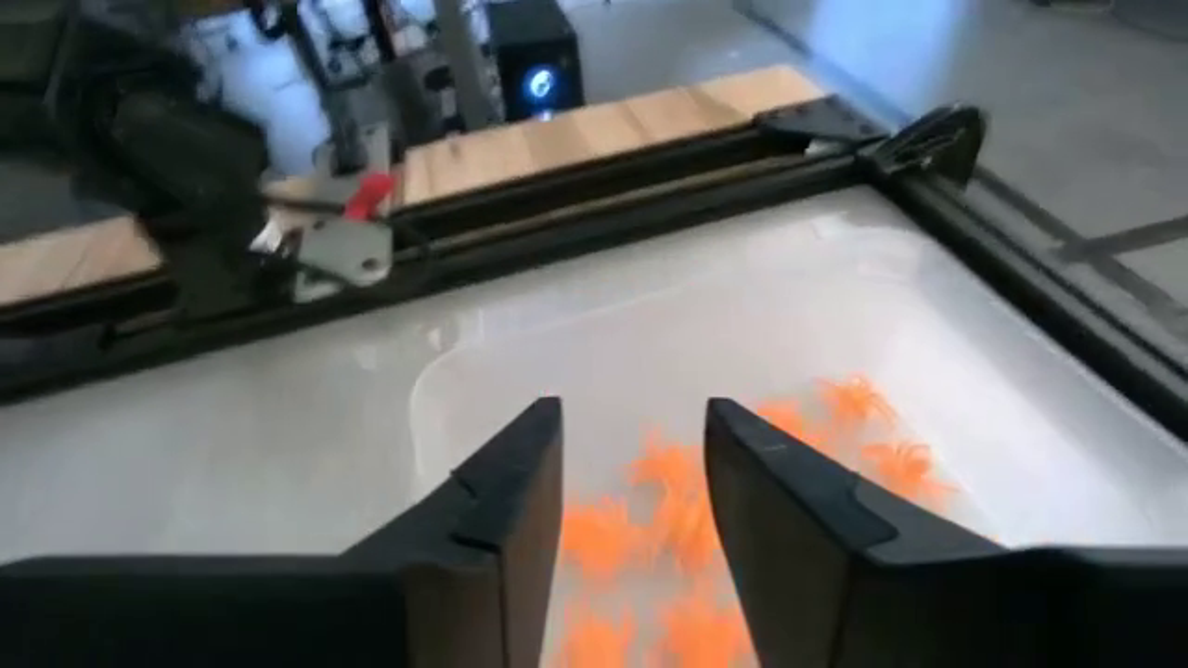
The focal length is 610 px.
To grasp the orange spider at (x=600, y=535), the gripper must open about 2.6 cm.
